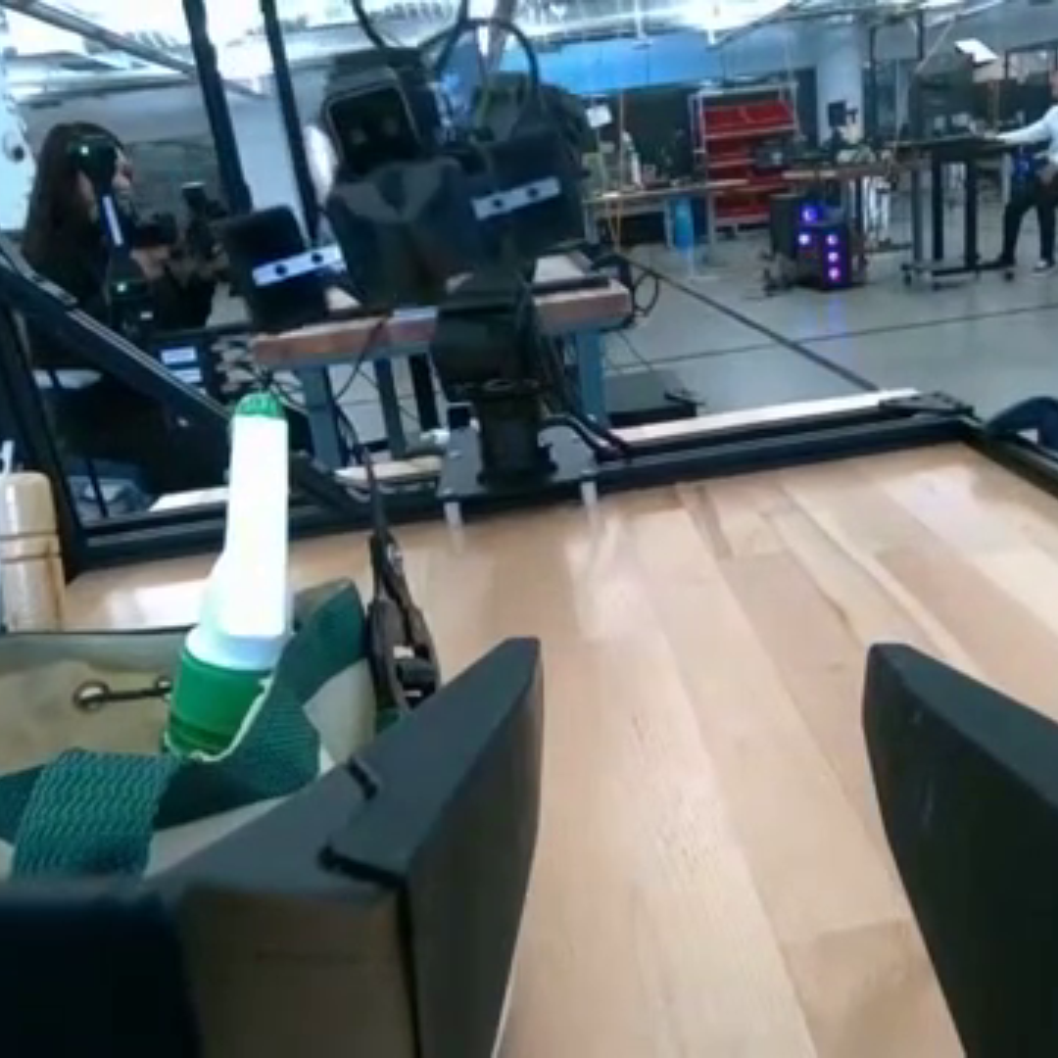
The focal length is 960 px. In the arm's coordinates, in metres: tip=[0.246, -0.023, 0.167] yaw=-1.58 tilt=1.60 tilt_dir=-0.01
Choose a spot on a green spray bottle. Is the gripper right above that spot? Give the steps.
Green spray bottle: at (233, 621)
Going straight down, the gripper lands: below the picture
Error right in the picture ≈ -0.108 m
Error up in the picture ≈ 0.107 m
Picture right, in the arm's axes = (cos(yaw), sin(yaw)) = (cos(-1.58), sin(-1.58)) = (-0.009, -1.000)
Picture up, in the arm's axes = (-sin(yaw), cos(yaw)) = (1.000, -0.009)
Move = error right × picture right + error up × picture up = -0.108 × (-0.009, -1.000) + 0.107 × (1.000, -0.009) = (0.108, 0.107) m
New position = tip + move = (0.246, -0.023) + (0.108, 0.107) = (0.354, 0.084) m
Length of the move = √(0.108² + 0.107²) = 0.152 m
Lined up (within 0.02 m)? 0.152 ≥ 0.02, so no
